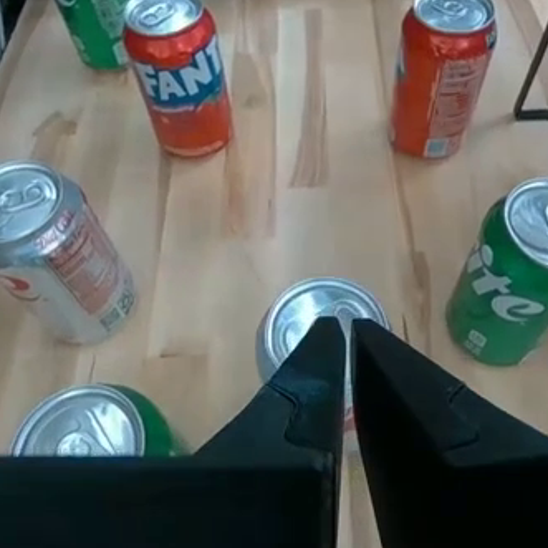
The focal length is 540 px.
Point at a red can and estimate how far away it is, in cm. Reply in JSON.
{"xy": [169, 25], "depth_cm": 35.9}
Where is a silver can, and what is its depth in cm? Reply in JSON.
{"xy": [37, 240], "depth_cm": 27.7}
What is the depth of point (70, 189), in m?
0.29
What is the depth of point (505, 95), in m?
0.48
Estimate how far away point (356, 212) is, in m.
0.42
